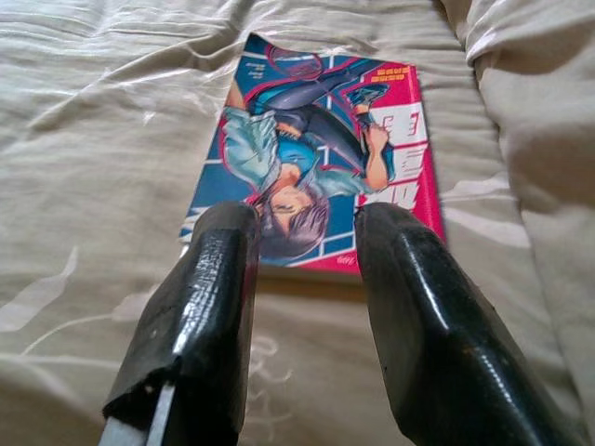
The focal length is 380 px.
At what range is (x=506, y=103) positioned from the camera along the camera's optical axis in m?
0.226

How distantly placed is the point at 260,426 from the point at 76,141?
23.0cm

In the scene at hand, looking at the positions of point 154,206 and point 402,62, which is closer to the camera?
point 154,206

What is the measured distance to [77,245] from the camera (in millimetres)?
212

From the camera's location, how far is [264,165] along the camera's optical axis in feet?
0.771

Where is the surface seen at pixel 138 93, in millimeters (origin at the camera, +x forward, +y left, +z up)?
(301, 126, 104)

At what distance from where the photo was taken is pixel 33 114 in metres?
0.287

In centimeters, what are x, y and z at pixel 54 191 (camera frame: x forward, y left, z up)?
(23.8, 15.4, 1.9)

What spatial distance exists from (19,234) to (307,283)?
172 millimetres

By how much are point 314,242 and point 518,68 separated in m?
0.173

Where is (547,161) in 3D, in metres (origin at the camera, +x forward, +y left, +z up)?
(0.189, -0.131, 0.031)

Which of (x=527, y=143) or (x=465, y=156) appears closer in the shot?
(x=527, y=143)

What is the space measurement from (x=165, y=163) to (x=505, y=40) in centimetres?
24.1

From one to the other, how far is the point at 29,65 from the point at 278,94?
0.234 meters

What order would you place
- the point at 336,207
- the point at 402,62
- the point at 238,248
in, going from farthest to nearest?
the point at 402,62 → the point at 336,207 → the point at 238,248

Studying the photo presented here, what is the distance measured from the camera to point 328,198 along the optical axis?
0.735 ft

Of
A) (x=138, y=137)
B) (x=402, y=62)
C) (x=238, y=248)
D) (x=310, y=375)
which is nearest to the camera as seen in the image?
(x=238, y=248)

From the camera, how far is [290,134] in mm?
253

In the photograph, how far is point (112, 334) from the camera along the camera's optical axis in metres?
0.182

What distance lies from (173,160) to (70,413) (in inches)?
6.12

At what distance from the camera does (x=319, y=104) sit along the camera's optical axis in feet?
0.904

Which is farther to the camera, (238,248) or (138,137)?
(138,137)

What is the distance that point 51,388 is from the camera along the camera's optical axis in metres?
0.172
